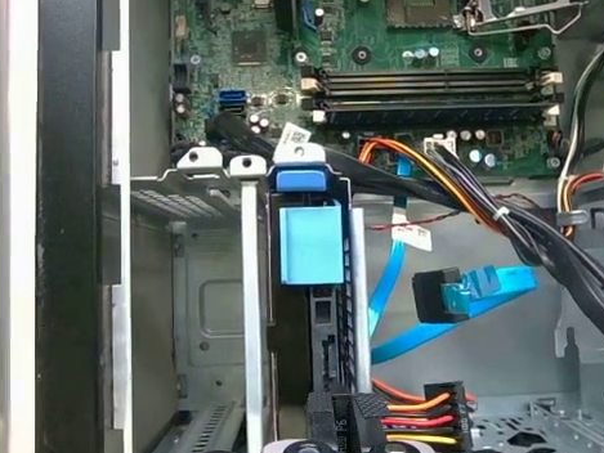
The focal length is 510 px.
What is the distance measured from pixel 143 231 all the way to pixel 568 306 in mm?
227

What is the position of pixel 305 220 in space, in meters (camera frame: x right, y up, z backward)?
(0.001, 0.002, -0.174)

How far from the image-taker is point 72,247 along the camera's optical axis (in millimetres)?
156

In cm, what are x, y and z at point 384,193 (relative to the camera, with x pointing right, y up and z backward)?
(4.2, 1.7, -26.2)

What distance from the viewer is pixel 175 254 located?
12.81 inches

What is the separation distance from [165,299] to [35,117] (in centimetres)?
16.4

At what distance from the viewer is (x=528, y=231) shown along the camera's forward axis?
0.853 feet

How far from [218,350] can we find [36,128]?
0.20m

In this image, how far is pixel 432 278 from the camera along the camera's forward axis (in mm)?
224

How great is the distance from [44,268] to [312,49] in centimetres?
22.6

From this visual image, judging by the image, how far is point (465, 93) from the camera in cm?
30.9

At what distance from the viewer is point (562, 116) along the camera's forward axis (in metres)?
0.33

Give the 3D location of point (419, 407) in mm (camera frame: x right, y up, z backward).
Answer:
(40, -62, -175)

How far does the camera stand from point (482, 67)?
317mm

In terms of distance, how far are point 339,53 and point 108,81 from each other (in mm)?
191

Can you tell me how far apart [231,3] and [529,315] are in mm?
279

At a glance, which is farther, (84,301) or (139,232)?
(139,232)

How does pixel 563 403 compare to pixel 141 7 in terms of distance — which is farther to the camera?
pixel 563 403

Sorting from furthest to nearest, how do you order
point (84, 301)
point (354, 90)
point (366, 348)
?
point (354, 90), point (366, 348), point (84, 301)

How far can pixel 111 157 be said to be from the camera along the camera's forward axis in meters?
0.16

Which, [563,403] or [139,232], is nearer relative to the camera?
[139,232]

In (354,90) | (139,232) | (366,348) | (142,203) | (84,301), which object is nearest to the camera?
(84,301)

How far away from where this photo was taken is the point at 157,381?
0.27 m
